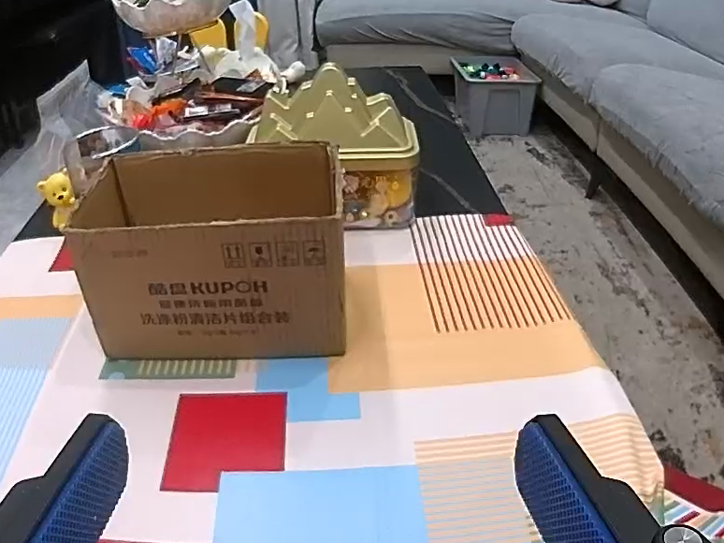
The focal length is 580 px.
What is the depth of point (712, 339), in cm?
102.4
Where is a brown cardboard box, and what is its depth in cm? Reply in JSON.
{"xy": [201, 253], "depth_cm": 45.7}
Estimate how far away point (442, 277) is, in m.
0.618
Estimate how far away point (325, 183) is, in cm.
58.1
